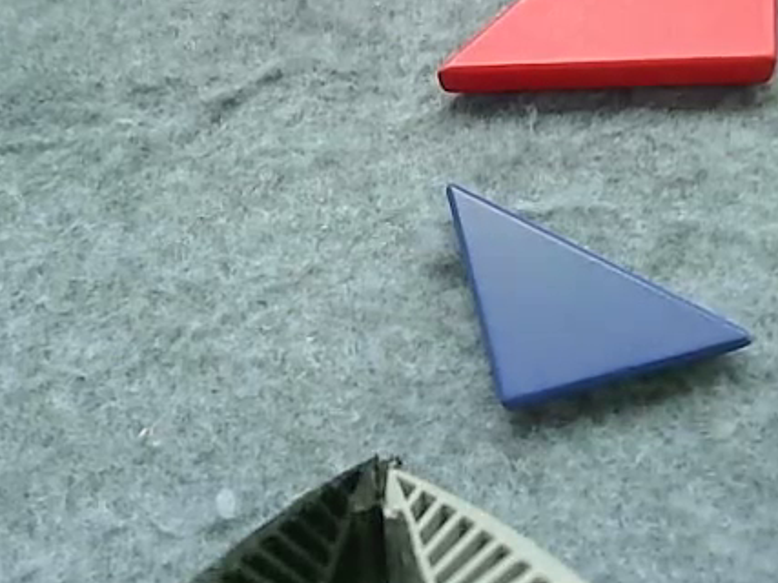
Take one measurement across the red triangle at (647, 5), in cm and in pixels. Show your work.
Actual size ~ 5.4 cm
Edge pixels: (505, 10), (776, 1)
Apparent size = sqrt((776 - 505)**2 + (10 - 1)**2) = 271 px
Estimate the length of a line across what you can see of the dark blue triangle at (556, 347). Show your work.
Actual size ~ 3.0 cm
Edge pixels: (529, 403), (601, 259)
Apparent size = sqrt((601 - 529)**2 + (403 - 259)**2) = 161 px
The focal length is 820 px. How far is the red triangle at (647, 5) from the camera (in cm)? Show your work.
Distance from the camera = focal length * actual size / apparent size = 820 * 5.4 / 271 = 16.3 cm
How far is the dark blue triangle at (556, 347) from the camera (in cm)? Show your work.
Distance from the camera = focal length * actual size / apparent size = 820 * 3.0 / 161 = 15.3 cm
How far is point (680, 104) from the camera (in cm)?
17.1
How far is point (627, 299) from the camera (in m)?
0.153
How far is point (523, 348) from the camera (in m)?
0.154
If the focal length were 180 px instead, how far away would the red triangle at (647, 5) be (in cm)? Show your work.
Distance from the camera = focal length * actual size / apparent size = 180 * 5.4 / 271 = 3.6 cm
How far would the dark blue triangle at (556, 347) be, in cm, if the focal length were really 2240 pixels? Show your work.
Distance from the camera = focal length * actual size / apparent size = 2240 * 3.0 / 161 = 41.7 cm
